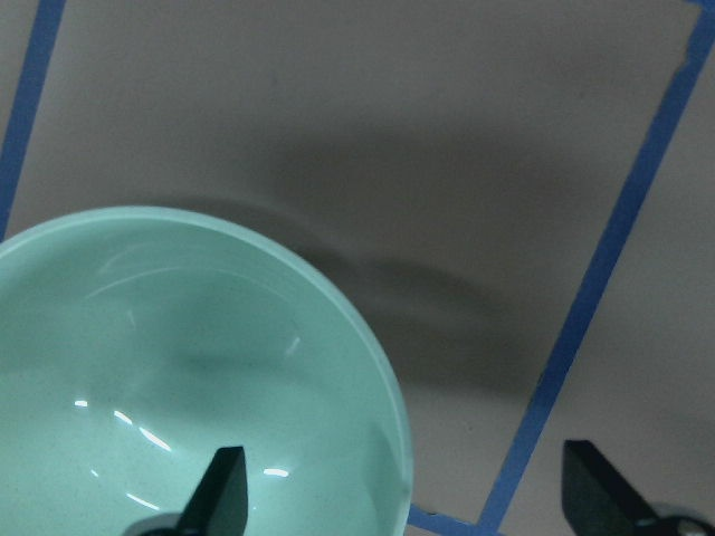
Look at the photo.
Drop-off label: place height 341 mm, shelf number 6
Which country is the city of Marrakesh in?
Marrakesh is in Morocco.
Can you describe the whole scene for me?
A glossy, pale green bowl sits on a plain grey surface marked with blue tape lines, and it is partly cut off at the left of the photo. Soft shadows fall on the surface beside it. Two dark gripper fingers poke in from the bottom edge.
What distance separates the green bowl near (168, 380) from the camera? A rough figure will do.
20 cm
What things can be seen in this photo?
A pale green bowl, a grey surface with blue tape lines, and the dark tips of a gripper are in view.
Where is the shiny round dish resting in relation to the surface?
It is sitting on top of the grey surface, next to strips of blue tape.
depth of pixel (171, 139)
A rough figure will do.
20 cm
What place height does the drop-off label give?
341 mm
If you measured straight from pixel (467, 452) to the green bowl near (168, 380) with a ruler, what would you get? A rough figure will do.
12 cm
